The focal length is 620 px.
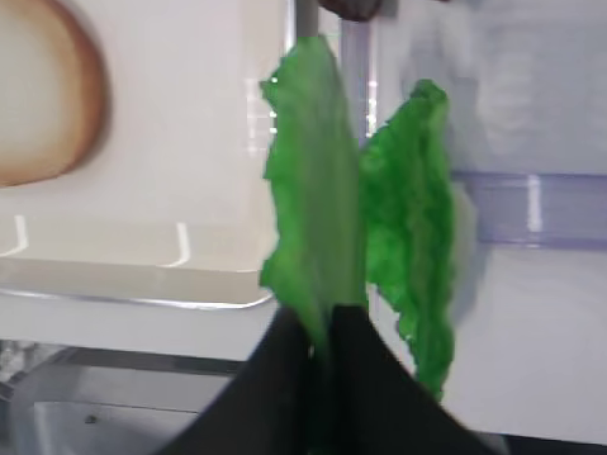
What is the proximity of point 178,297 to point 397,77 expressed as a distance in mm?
144

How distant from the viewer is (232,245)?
0.306 meters

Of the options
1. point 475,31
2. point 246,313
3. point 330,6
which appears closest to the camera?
point 330,6

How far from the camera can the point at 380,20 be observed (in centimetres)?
27.0

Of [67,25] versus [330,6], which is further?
[67,25]

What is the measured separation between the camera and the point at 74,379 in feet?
2.004

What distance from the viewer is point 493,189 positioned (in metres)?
0.278

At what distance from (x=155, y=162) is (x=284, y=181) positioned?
204 millimetres

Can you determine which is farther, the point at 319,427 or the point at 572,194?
the point at 572,194

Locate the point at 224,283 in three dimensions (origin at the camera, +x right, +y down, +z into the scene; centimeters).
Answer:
(-3.8, 2.7, 30.2)

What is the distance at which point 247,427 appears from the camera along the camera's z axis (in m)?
0.077

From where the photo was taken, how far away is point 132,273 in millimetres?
312

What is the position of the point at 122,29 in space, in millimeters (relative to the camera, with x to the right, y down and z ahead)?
(-83, -91, 288)

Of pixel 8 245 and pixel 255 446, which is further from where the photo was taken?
pixel 8 245

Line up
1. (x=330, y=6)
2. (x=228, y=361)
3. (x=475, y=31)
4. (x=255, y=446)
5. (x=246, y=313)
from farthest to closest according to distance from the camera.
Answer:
(x=228, y=361) → (x=246, y=313) → (x=475, y=31) → (x=330, y=6) → (x=255, y=446)

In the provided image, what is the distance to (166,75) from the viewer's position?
290mm

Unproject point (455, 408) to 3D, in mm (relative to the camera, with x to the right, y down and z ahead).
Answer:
(76, 91, 309)

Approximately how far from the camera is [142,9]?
285 mm

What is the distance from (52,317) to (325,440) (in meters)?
0.260

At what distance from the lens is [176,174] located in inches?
11.88

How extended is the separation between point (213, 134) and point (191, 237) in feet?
0.173

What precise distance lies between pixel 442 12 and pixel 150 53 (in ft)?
0.439
